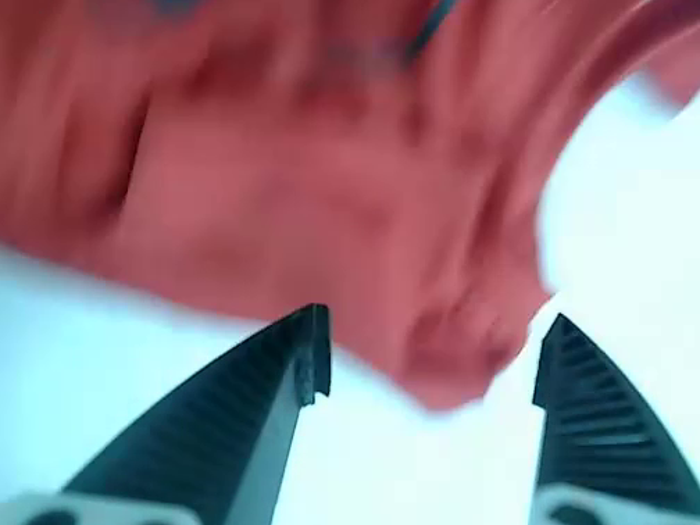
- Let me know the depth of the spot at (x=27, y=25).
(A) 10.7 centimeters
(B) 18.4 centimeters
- B
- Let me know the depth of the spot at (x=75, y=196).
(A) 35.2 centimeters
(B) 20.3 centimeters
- B
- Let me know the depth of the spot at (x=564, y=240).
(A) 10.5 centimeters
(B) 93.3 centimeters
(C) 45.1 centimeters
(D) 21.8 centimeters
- D
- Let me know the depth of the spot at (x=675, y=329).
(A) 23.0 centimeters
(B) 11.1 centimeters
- A
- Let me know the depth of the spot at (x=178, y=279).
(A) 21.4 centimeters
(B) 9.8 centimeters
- A
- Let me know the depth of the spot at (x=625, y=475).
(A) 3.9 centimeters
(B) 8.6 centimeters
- B
